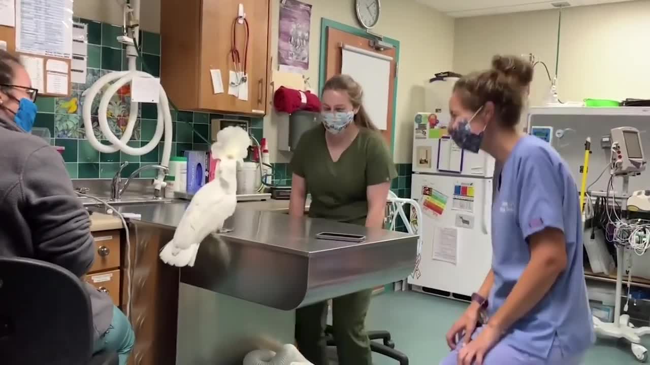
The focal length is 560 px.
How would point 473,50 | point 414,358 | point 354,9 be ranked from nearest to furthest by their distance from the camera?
1. point 414,358
2. point 354,9
3. point 473,50

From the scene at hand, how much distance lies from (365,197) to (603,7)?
3363 mm

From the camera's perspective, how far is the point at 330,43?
3945mm

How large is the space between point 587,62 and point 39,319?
467 cm

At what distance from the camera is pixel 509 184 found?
1.39 metres

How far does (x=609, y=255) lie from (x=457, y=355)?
3238mm

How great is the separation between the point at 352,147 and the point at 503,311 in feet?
3.74

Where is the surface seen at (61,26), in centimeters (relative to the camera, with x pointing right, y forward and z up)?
(-101, 217, 60)

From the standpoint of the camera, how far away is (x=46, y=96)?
2.20 m

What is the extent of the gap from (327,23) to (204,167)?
4.95 feet

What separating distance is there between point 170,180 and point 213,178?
9.8 inches

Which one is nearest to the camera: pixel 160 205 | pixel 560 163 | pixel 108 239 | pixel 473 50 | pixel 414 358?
pixel 560 163

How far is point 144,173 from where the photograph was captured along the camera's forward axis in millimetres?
2871

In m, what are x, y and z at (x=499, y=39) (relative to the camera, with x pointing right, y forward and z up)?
(1.57, 5.08, 1.29)

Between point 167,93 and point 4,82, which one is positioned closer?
point 4,82

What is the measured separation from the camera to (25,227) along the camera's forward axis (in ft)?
3.80

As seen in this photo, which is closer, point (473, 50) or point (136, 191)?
point (136, 191)

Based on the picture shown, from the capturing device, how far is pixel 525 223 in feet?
4.37

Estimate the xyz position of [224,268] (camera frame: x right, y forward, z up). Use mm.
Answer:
(-315, 1763, -270)

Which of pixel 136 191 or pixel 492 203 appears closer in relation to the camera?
pixel 492 203

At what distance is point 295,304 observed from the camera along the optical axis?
158 centimetres

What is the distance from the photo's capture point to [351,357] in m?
2.35

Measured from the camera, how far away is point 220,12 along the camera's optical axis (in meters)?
2.80
